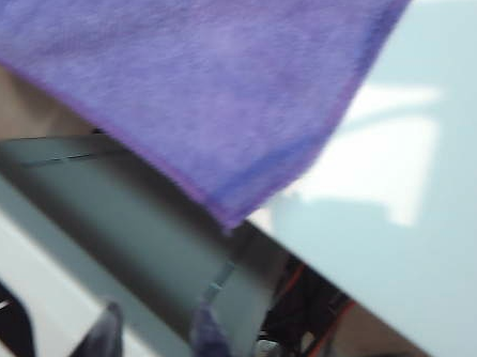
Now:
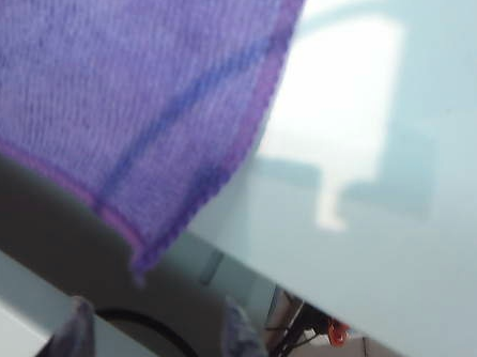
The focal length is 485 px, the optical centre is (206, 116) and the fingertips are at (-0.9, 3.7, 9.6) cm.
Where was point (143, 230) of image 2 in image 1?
[226, 205]
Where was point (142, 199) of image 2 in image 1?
[226, 185]
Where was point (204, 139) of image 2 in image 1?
[281, 149]
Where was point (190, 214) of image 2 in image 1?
[265, 197]
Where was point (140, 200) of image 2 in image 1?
[224, 185]
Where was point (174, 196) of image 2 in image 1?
[253, 185]
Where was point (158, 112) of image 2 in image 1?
[248, 127]
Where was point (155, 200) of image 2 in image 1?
[236, 186]
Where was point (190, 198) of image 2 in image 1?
[266, 187]
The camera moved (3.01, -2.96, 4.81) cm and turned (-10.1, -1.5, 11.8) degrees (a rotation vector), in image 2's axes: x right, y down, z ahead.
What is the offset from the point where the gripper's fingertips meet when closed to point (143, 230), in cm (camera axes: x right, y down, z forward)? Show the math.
Match in image 1: (226, 205)
Lens distortion: small
With the camera's turn undone = (226, 205) rotated by (10.1, 1.5, -11.8) degrees = (247, 112)
Shift in y = 112 - 230 = -118 px
Pixels from centre = 112 - 116 = -4 px
Depth = (focal length × move down - pixels from centre × move ahead) / shift = (485 × (-2.96) - (-4) × 4.81) / (-118) = (-1435.6 - (-19.24)) / (-118) = -1416.36 / (-118) = 12.0 cm
Right of the camera = (x - centre x) × depth / focal length = (143 - 206) × 12.0 / 485 = -1.6 cm
Down from the camera = (y - centre y) × depth / focal length = (230 - 116) × 12.0 / 485 = 2.8 cm
From the fingertips = (right, down, depth) - fingertips = (-1.6, 2.8, 12.0) - (-0.9, 3.7, 9.6) = (-0.7, -0.9, 2.4) cm
Between the fingers? no
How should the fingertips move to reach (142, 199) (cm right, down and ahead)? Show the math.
Match in image 1: (226, 185)
Lens distortion: small
With the camera's turn undone = (226, 185) rotated by (10.1, 1.5, -11.8) degrees = (243, 93)
Shift in y = 93 - 199 = -106 px
Pixels from centre = 93 - 116 = -23 px
Depth = (focal length × move down - pixels from centre × move ahead) / shift = (485 × (-2.96) - (-23) × 4.81) / (-106) = (-1435.6 - (-110.63)) / (-106) = -1324.97 / (-106) = 12.5 cm
Right of the camera = (x - centre x) × depth / focal length = (142 - 206) × 12.5 / 485 = -1.6 cm
Down from the camera = (y - centre y) × depth / focal length = (199 - 116) × 12.5 / 485 = 2.1 cm
From the fingertips = (right, down, depth) - fingertips = (-1.6, 2.1, 12.5) - (-0.9, 3.7, 9.6) = (-0.7, -1.6, 2.9) cm
Between the fingers? no
